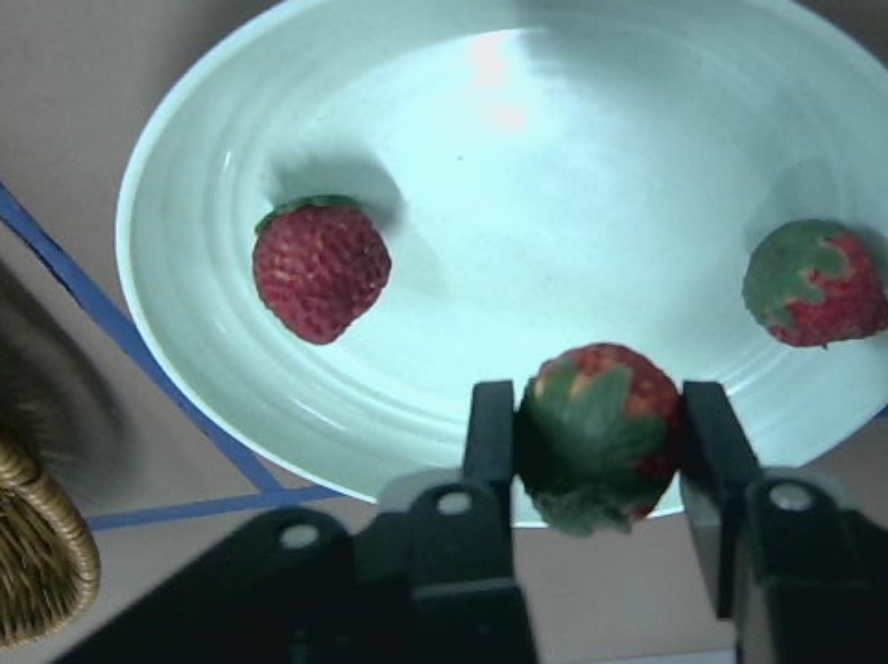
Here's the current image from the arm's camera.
The TCP, moving up or down in the tool frame to center on the plate at [571, 128], needs to go 0.051 m up.
Seen from the wrist camera, the plate at [571, 128] is offset from the fingertips by 0.005 m left.
